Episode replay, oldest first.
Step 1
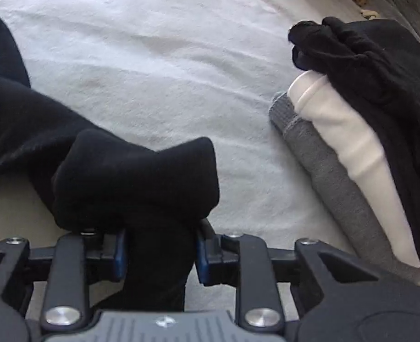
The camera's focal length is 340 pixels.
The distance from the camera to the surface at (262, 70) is 12.0 in.
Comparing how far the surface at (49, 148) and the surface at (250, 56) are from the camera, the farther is the surface at (250, 56).
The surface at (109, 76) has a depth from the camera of 9.6 in.
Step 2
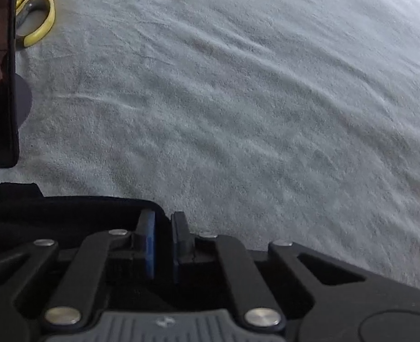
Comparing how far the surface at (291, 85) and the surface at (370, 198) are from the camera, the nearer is the surface at (370, 198).
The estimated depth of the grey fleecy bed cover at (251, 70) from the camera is 11.3 in.
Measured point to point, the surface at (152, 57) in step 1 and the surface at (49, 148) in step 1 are 5.7 in apart.
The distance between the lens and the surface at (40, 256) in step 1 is 3.4 in.
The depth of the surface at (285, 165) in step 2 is 9.3 in.
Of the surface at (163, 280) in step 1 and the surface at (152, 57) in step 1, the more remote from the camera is the surface at (152, 57) in step 1.
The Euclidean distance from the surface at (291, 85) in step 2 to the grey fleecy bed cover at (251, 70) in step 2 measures 1.5 in.
